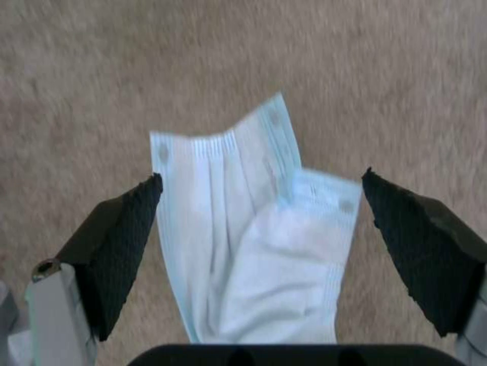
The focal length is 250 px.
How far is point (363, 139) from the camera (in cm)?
15.9
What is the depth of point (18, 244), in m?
0.16
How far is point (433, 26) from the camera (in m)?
0.16
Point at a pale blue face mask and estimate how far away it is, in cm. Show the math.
Position in the image: (253, 229)
Endpoints: (159, 230), (356, 213)
Size in the image = √((356 - 159)² + (230 - 213)²) = 198 px
Real size ≈ 12.6 cm
Distance from the camera = focal length · real size / size in the image = 250 · 12.6 / 198 = 15.9 cm
